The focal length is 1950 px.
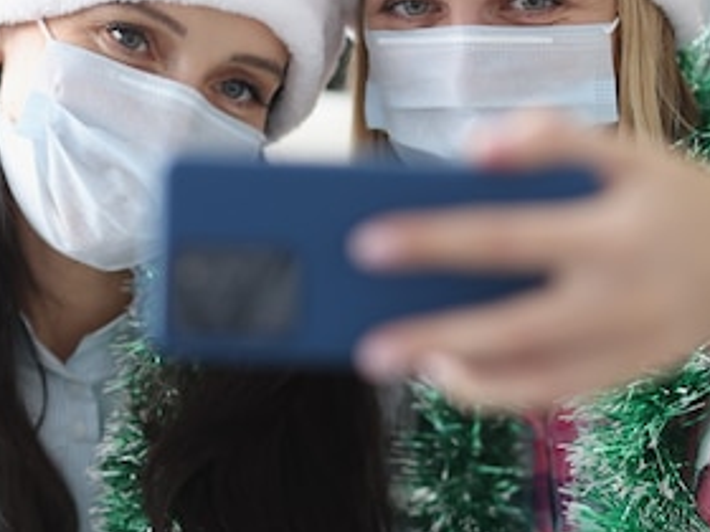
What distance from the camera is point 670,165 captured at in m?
0.68

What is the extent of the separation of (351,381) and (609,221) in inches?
25.6

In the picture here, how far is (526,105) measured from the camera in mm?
1190

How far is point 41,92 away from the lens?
116 centimetres

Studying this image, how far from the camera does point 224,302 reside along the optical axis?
0.68 m

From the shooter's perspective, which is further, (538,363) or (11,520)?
(11,520)

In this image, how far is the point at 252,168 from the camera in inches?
26.2

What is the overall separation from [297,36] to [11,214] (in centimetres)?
22

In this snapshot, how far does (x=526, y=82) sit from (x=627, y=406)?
21cm

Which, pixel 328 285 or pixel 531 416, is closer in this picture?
pixel 328 285

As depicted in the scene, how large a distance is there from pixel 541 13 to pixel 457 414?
27 cm

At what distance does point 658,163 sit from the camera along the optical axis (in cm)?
68

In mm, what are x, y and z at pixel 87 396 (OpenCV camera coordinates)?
(-177, 86, 1284)

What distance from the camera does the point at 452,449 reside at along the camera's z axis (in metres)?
1.27

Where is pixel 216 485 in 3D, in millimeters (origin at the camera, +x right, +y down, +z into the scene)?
(-90, 142, 1259)

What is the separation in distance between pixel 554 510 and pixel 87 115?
40 cm

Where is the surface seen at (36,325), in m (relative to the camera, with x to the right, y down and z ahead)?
(-0.21, 0.04, 1.29)

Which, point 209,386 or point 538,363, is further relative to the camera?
point 209,386

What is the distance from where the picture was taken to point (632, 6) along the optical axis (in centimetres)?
121

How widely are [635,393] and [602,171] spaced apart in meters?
0.52

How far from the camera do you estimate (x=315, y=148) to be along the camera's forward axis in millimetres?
1621
